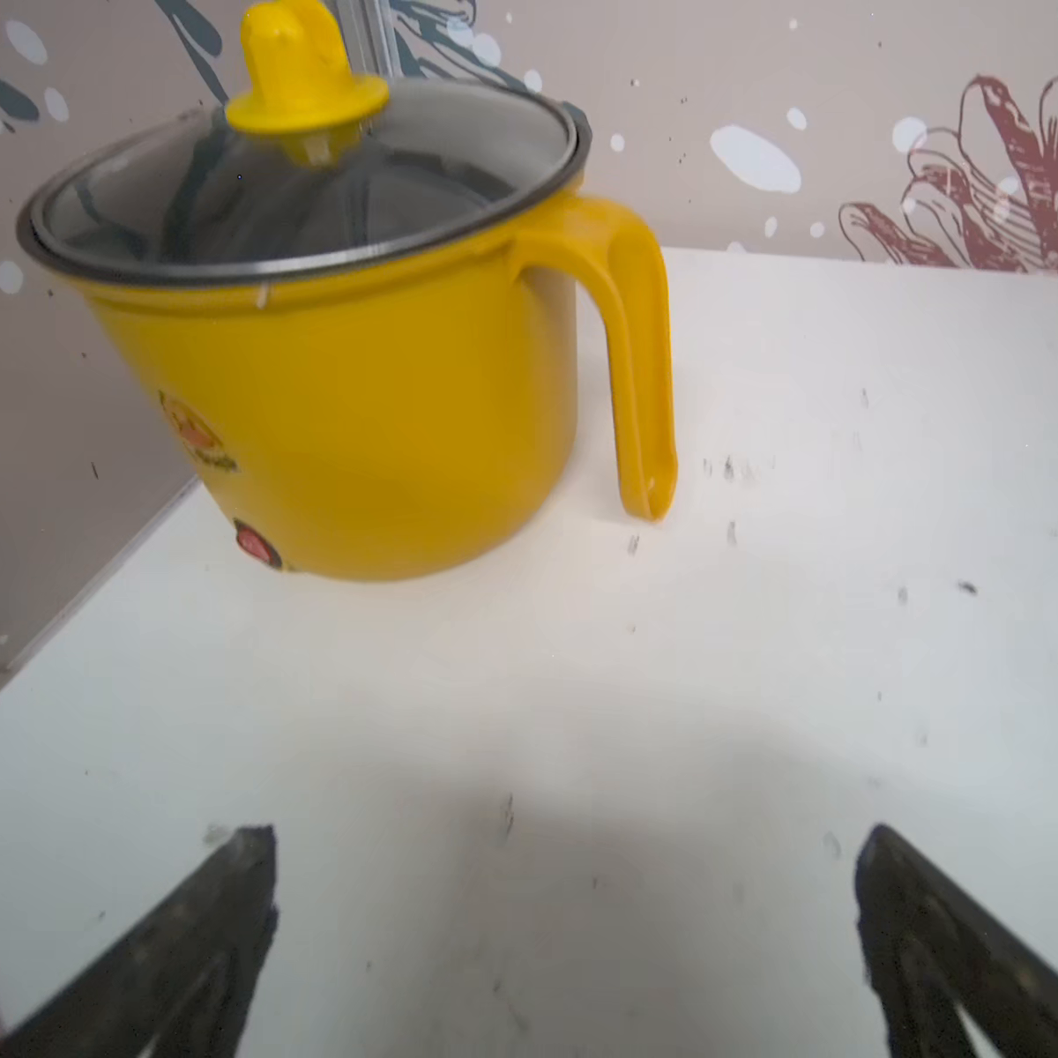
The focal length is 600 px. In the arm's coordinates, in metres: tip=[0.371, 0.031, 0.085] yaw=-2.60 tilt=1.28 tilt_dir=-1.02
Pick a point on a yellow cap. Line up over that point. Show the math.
Yellow cap: pixel (308, 93)
Going straight down, the gripper lands at: (571, 968)
Gap right in the picture ≈ -0.070 m
Gap up in the picture ≈ 0.169 m
Picture right, in the arm's axes = (cos(yaw), sin(yaw)) = (cos(-2.60), sin(-2.60)) = (-0.857, -0.516)
Picture up, in the arm's axes = (-sin(yaw), cos(yaw)) = (0.516, -0.857)
Move = gap right · picture right + gap up · picture up = -0.070 · (-0.857, -0.516) + 0.169 · (0.516, -0.857) = (0.147, -0.109) m
New position = tip + move = (0.371, 0.031) + (0.147, -0.109) = (0.518, -0.078) m
Distance to move = √(0.147² + (-0.109)²) = 0.183 m
Already lined up (within 0.02 m)? 0.183 ≥ 0.02, so no
